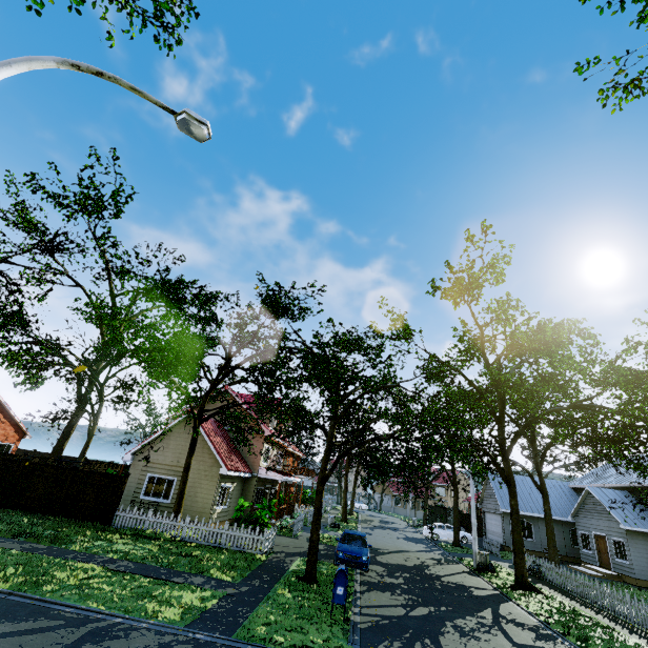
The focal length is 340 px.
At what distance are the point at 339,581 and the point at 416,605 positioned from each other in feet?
14.9

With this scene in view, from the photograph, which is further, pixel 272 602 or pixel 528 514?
pixel 528 514

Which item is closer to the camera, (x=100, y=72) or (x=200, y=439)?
(x=100, y=72)

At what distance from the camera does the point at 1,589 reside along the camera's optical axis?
9.01 metres

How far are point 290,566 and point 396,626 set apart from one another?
6.24 metres

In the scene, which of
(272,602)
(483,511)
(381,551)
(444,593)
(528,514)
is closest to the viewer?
(272,602)

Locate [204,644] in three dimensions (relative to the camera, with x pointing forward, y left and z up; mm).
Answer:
(7749, 2705, -7266)

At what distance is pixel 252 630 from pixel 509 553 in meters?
29.0

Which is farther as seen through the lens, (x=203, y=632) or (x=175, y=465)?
(x=175, y=465)

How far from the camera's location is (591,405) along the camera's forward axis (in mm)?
18045

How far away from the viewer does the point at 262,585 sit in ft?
39.8

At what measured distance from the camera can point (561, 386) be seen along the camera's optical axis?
2418cm

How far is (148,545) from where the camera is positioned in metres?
14.8

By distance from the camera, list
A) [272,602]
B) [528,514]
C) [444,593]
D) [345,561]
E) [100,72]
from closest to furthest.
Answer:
[100,72] → [272,602] → [444,593] → [345,561] → [528,514]

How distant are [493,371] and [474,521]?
35.7 ft

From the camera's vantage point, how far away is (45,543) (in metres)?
13.1

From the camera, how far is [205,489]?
20791 millimetres

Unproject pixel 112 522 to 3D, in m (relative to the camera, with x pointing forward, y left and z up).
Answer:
(16.92, 10.50, -9.82)

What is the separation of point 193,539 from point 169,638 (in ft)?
33.1

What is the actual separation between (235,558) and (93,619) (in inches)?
273

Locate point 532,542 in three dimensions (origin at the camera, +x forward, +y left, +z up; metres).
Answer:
(29.77, -18.51, -19.32)

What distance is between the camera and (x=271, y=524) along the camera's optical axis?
24.1 meters

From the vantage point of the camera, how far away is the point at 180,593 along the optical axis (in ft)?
33.5
